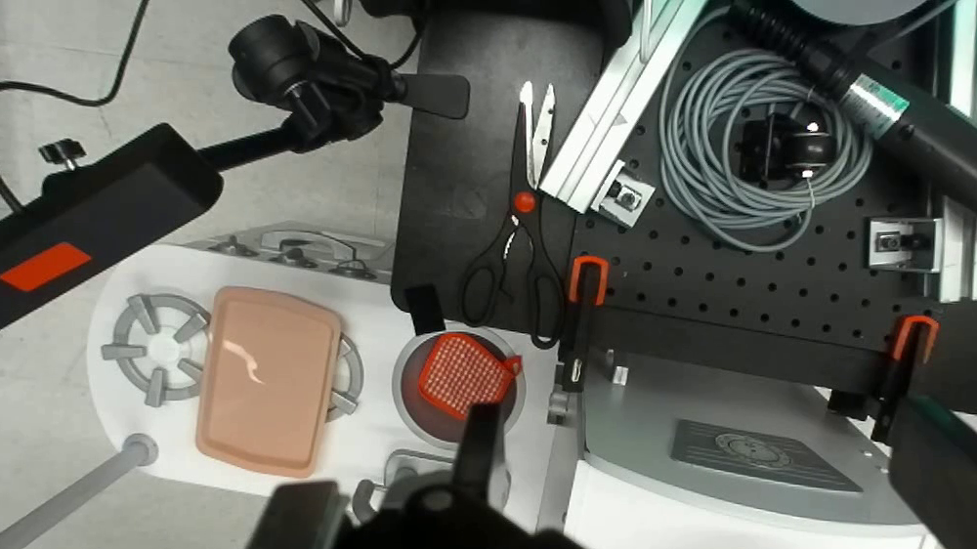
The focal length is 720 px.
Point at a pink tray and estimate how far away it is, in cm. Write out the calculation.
Position in the image: (267, 381)
Edges: (254, 470), (281, 294)
Size in pixels = √((281 − 254)² + (470 − 294)²) = 178 px
Real size ≈ 22.8 cm
Depth = focal length × real size / size in pixels = 720 × 22.8 / 178 = 92.2 cm
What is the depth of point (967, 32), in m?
0.495
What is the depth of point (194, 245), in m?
0.882
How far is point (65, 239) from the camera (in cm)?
31.1
